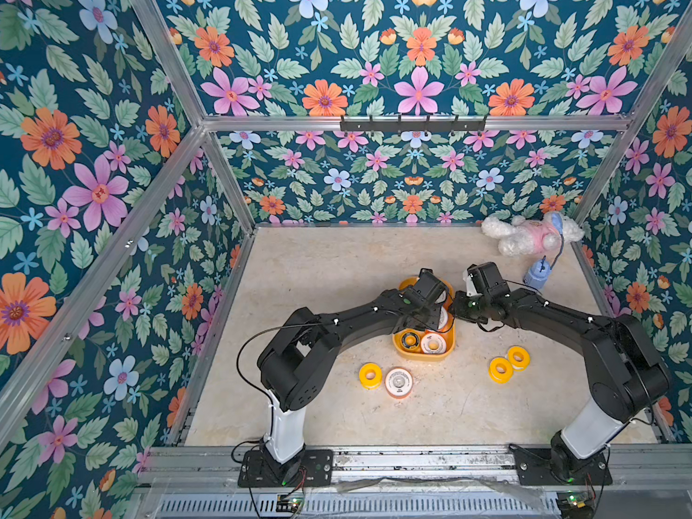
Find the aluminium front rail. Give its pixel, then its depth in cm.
(345, 458), 77.1 cm
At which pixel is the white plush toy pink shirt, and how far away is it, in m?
(517, 236), 1.055 m
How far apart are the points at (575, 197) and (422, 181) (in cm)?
53.7
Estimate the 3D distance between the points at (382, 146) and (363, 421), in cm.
75.9
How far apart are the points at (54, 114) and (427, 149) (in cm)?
81.8
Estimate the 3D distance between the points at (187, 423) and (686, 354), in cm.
121.2
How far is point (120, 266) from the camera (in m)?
0.653
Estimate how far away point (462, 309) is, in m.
0.847
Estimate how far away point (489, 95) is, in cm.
90.5
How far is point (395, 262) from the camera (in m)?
1.131
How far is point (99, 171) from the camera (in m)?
0.653
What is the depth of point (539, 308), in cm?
62.5
